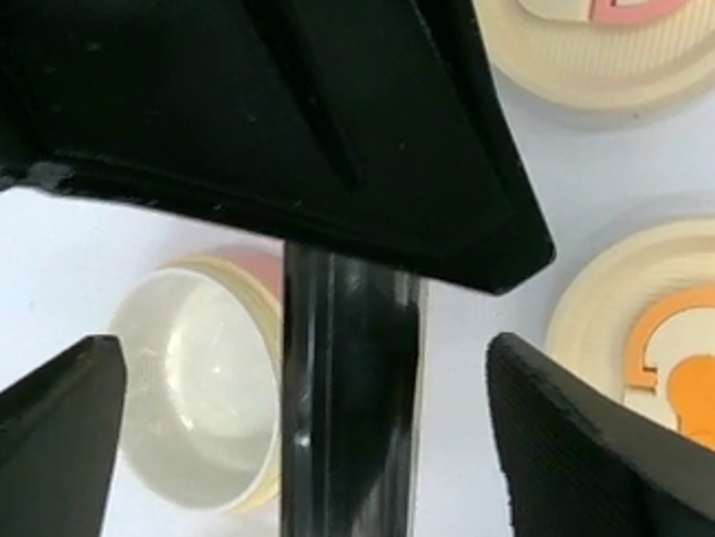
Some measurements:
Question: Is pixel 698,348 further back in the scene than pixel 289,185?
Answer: yes

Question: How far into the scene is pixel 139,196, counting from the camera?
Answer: 0.106 meters

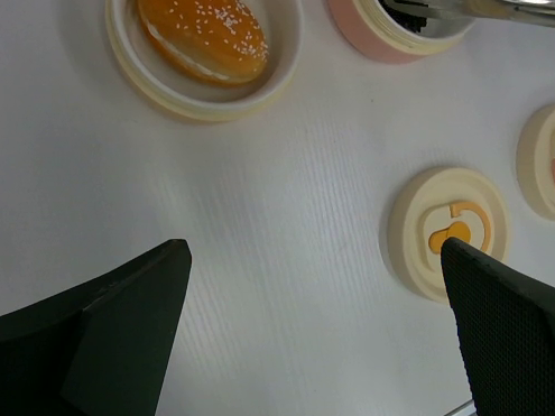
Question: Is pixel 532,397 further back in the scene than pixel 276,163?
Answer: no

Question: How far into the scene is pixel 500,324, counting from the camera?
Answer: 0.098 meters

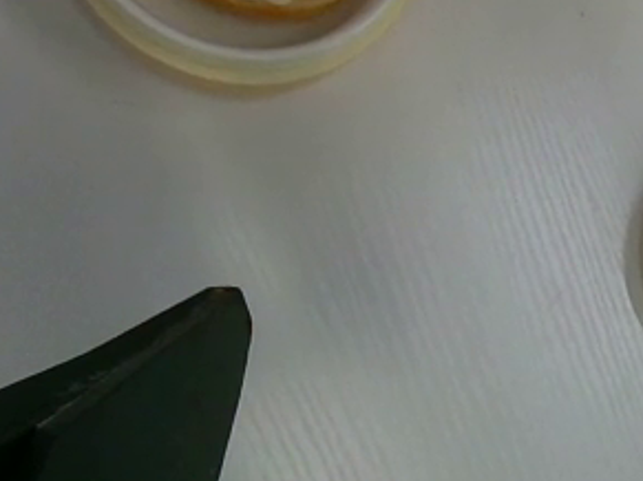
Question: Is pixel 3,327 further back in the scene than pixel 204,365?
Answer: yes

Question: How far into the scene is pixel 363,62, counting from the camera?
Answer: 0.323 meters

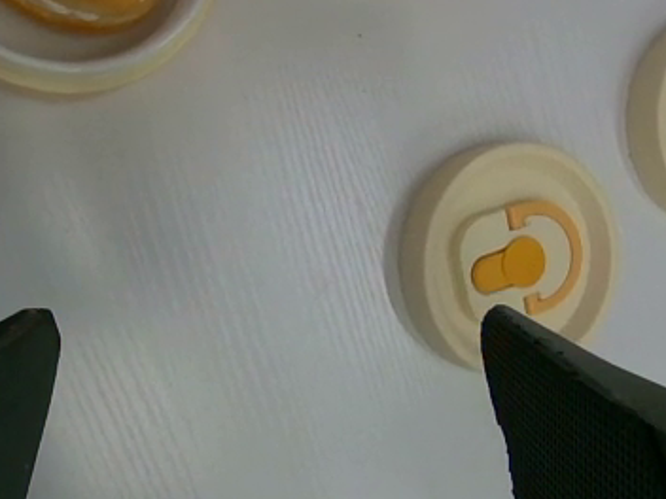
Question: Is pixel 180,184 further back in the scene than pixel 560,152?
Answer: no

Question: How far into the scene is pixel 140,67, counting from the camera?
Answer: 0.251 meters

